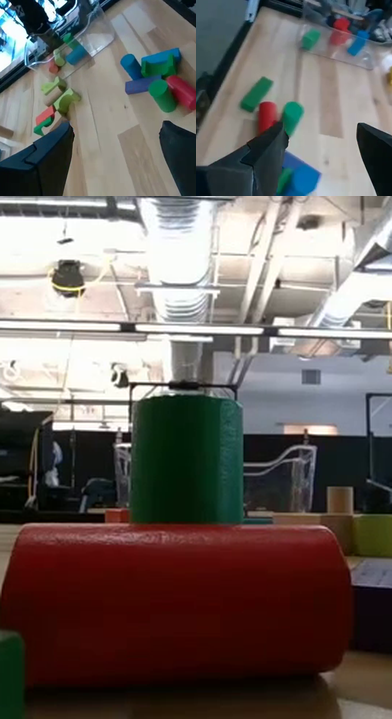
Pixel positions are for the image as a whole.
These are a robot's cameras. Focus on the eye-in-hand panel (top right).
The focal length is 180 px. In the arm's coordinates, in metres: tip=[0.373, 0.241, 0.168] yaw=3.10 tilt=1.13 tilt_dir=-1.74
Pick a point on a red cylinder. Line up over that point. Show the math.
Red cylinder: at (267, 115)
Spot straight below the gripper: (288, 186)
Offset right in the image ≈ -0.036 m
Offset up in the image ≈ 0.107 m
Image right, in the arm's axes = (cos(yaw), sin(yaw)) = (cos(3.10), sin(3.10)) = (-0.999, 0.042)
Image up, in the arm's axes = (-sin(yaw), cos(yaw)) = (-0.042, -0.999)
Move = offset right * image right + offset up * image up = -0.036 * (-0.999, 0.042) + 0.107 * (-0.042, -0.999) = (0.031, -0.108) m
Goal = tip + move = (0.373, 0.241) + (0.031, -0.108) = (0.404, 0.133) m
Distance to move = sqrt(0.031^2 + (-0.108)^2) = 0.112 m
Lined up before moving (within 0.02 m)? 0.112 >= 0.02, so no
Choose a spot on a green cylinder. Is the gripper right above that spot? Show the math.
Green cylinder: at (291, 113)
Spot straight below the gripper: (288, 186)
Offset right in the image ≈ -0.003 m
Offset up in the image ≈ 0.093 m
Image right, in the arm's axes = (cos(yaw), sin(yaw)) = (cos(3.10), sin(3.10)) = (-0.999, 0.042)
Image up, in the arm's axes = (-sin(yaw), cos(yaw)) = (-0.042, -0.999)
Move = offset right * image right + offset up * image up = -0.003 * (-0.999, 0.042) + 0.093 * (-0.042, -0.999) = (-0.001, -0.093) m
Goal = tip + move = (0.373, 0.241) + (-0.001, -0.093) = (0.372, 0.148) m
Distance to move = sqrt((-0.001)^2 + (-0.093)^2) = 0.093 m
Lined up (within 0.02 m)? 0.093 >= 0.02, so no
